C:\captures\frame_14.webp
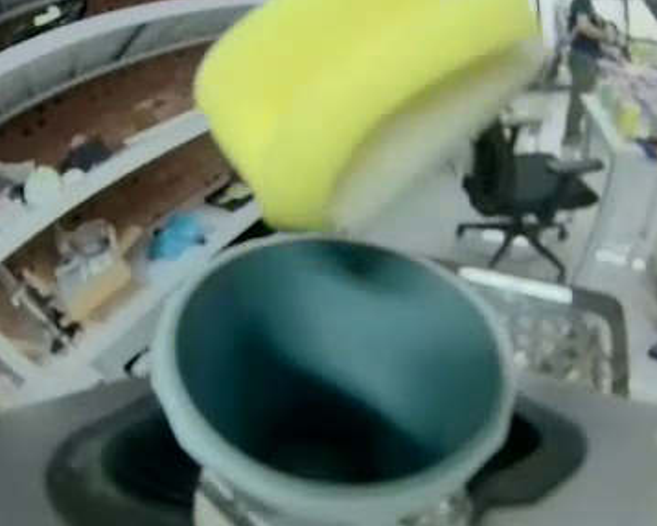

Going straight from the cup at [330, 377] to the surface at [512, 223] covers 58.3in.
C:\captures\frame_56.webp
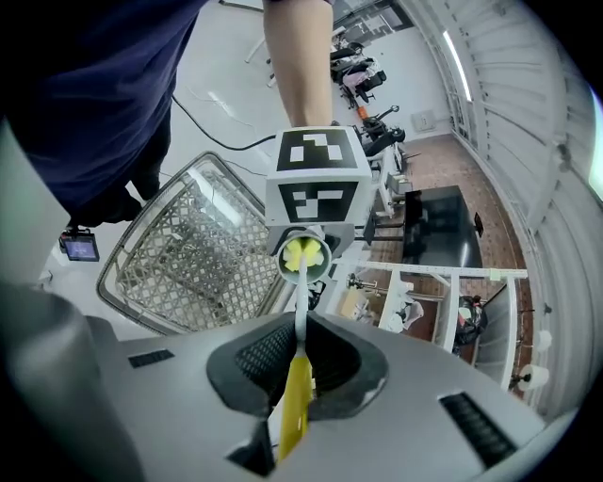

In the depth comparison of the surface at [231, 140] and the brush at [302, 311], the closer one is the brush at [302, 311].
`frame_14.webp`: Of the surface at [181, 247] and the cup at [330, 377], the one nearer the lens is the cup at [330, 377].
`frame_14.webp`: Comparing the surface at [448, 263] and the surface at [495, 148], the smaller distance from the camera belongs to the surface at [448, 263].
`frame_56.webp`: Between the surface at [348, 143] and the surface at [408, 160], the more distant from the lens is the surface at [408, 160].
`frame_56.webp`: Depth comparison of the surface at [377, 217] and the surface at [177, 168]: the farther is the surface at [377, 217].
